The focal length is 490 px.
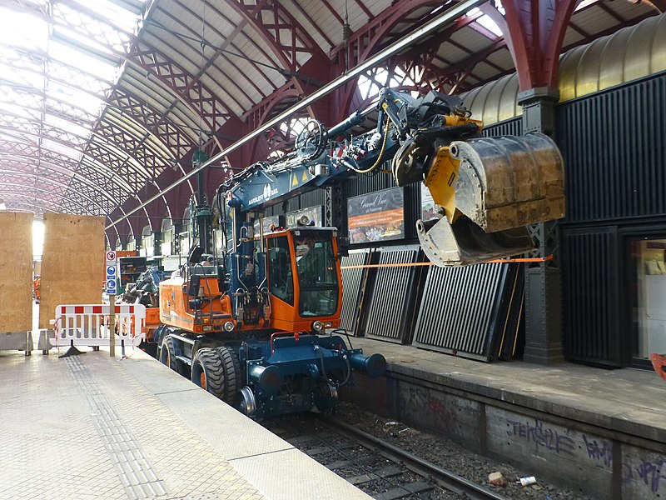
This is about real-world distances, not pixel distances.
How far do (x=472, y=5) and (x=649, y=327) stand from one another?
5924 millimetres

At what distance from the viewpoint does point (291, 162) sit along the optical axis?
7.52 m

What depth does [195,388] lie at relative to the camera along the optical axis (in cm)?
635

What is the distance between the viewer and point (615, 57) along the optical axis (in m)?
8.49

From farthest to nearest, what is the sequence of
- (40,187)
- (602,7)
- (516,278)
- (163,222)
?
(40,187) > (163,222) > (602,7) > (516,278)

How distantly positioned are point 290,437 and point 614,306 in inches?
227

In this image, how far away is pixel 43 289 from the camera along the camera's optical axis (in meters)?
8.91

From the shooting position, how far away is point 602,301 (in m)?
8.36

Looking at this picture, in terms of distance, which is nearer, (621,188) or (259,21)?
(621,188)

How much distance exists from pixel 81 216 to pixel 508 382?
26.7 ft

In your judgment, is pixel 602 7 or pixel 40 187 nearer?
pixel 602 7

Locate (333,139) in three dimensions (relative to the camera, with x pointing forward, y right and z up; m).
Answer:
(6.88, 0.01, 1.56)

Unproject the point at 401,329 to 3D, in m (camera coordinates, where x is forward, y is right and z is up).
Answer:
(11.24, 1.58, -1.83)

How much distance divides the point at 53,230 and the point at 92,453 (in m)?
6.23

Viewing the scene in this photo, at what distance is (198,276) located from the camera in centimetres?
830

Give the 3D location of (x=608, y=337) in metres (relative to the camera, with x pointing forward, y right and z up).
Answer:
(8.17, 4.62, -1.46)

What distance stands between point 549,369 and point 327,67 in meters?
11.0

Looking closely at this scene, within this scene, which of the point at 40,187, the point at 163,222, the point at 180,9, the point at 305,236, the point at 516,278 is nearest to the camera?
the point at 305,236

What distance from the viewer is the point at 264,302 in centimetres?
802

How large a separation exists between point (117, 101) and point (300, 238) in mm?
23408

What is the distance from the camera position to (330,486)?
11.2 ft

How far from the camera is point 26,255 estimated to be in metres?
8.56

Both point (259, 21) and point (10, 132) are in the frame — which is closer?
point (259, 21)
